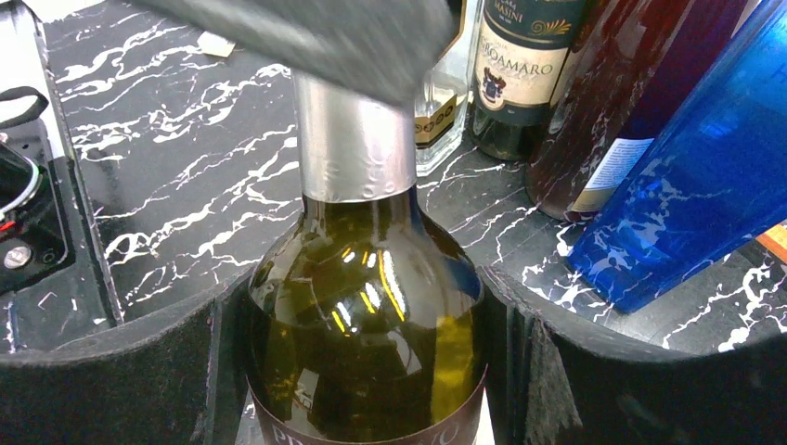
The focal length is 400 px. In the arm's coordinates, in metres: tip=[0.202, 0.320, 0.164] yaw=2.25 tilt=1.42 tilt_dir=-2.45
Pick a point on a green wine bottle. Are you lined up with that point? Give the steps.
Green wine bottle: at (367, 278)
Where the gripper would land if lowered straight down: (373, 274)
Offset right in the picture ≈ 0.005 m
Offset up in the picture ≈ -0.023 m
Picture right, in the arm's axes = (cos(yaw), sin(yaw)) = (cos(2.25), sin(2.25)) = (-0.628, 0.778)
Picture up, in the arm's axes = (-sin(yaw), cos(yaw)) = (-0.778, -0.628)
Move = offset right · picture right + offset up · picture up = 0.005 · (-0.628, 0.778) + (-0.023) · (-0.778, -0.628) = (0.015, 0.018) m
Goal = tip + move = (0.202, 0.320) + (0.015, 0.018) = (0.217, 0.338) m
Length of the move = √(0.015² + 0.018²) = 0.023 m
Lined up (within 0.02 m)? 0.023 ≥ 0.02, so no
